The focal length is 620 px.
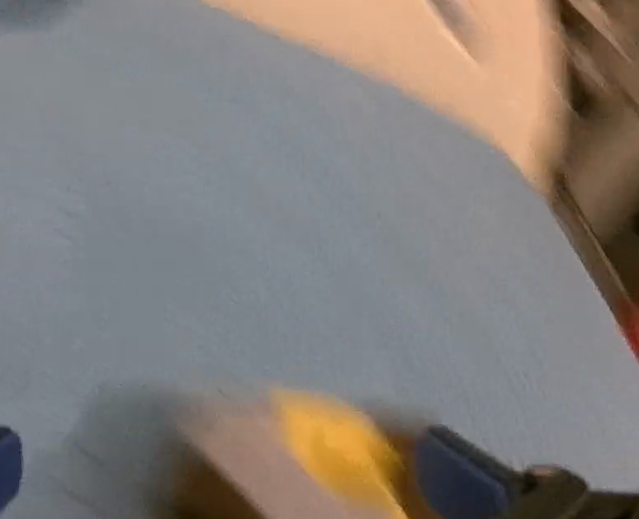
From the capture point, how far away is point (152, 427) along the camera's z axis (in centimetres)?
20.7

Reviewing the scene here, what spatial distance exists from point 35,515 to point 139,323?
9.6 cm

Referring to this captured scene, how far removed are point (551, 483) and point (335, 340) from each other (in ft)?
0.672

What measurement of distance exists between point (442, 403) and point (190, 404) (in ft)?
0.452

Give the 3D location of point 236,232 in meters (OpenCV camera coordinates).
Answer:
(-0.043, -0.014, 0.322)

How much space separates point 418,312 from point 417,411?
7.9 centimetres

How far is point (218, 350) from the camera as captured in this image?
0.251 meters

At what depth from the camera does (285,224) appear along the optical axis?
0.352 metres

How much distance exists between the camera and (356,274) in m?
0.350

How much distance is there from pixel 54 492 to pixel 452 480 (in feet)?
0.399

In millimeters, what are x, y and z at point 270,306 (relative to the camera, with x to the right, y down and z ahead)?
(-23, 22, 289)

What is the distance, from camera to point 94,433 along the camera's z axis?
0.631 feet

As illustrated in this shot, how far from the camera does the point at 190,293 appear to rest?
0.880 ft

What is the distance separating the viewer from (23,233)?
0.243m

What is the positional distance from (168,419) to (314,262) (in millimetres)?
146

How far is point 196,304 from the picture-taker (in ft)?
0.869

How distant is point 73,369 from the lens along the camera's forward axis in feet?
0.679

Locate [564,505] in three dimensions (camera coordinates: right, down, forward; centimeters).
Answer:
(3.9, 3.7, 8.6)
